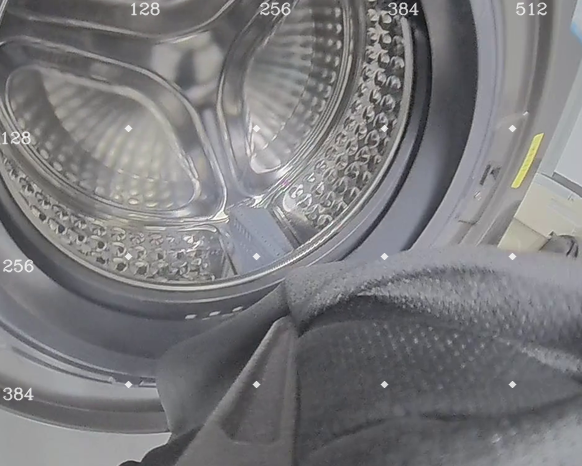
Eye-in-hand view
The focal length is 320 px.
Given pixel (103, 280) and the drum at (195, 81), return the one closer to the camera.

pixel (103, 280)

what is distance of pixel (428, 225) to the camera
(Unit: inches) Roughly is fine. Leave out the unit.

9

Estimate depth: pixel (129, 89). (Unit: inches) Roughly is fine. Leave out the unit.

13

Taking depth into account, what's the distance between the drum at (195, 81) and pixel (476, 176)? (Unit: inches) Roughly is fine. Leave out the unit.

13

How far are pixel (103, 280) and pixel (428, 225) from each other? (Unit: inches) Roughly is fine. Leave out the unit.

10

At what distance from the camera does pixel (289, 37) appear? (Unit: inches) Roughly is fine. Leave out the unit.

15

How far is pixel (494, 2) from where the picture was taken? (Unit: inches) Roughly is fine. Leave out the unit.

5

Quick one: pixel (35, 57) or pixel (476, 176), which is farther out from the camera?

pixel (35, 57)

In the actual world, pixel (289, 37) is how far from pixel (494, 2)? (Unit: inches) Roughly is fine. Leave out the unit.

12

